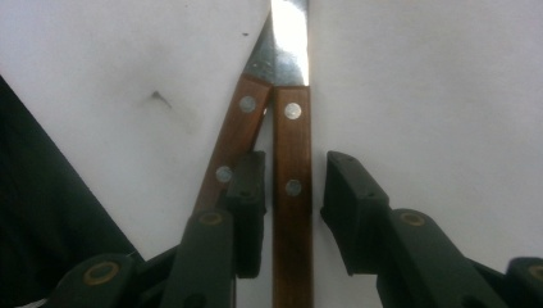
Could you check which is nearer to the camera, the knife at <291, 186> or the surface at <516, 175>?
The knife at <291, 186>.

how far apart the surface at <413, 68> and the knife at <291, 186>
7.0 centimeters.

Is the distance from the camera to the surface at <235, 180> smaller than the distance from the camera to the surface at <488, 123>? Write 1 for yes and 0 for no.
1

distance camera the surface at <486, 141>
11.2 centimeters.

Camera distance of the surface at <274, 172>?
9.0 centimeters.

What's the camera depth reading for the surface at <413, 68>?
11.0 centimeters.

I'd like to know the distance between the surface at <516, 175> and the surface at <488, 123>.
2.4 centimeters.

